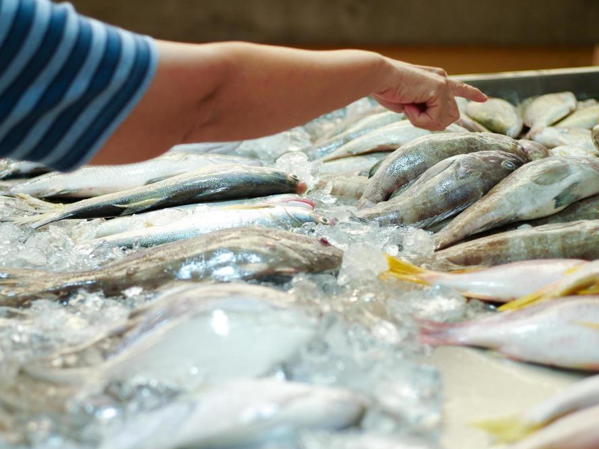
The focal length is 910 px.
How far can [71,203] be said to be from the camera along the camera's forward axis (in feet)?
8.05

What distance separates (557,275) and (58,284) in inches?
41.0

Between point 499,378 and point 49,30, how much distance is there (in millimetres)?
1007

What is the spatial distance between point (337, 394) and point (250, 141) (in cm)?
165

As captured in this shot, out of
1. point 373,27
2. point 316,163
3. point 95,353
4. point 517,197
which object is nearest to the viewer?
point 95,353

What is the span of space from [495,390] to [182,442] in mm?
624

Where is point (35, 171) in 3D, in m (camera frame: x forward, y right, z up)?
(2.68, -0.79, 0.16)

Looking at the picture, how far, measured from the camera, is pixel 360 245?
2.03m

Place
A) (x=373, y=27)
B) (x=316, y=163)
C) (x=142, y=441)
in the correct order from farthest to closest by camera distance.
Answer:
1. (x=373, y=27)
2. (x=316, y=163)
3. (x=142, y=441)

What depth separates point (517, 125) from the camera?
10.1ft

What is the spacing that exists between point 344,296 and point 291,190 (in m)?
0.66

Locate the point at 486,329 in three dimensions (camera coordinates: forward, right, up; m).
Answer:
(1.77, 0.36, -0.20)

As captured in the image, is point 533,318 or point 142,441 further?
point 533,318

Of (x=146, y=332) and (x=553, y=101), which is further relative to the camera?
(x=553, y=101)

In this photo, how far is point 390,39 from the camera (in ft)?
18.1

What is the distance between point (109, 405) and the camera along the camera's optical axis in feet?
4.70

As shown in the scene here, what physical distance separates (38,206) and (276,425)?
1.33 metres

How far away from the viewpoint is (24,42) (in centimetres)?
133

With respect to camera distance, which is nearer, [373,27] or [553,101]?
[553,101]

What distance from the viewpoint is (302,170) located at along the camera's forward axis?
2.70 m

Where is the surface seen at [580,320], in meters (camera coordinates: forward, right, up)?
(1.71, 0.52, -0.18)

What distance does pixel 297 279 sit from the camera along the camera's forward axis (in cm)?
186

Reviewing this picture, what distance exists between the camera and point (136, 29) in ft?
17.1
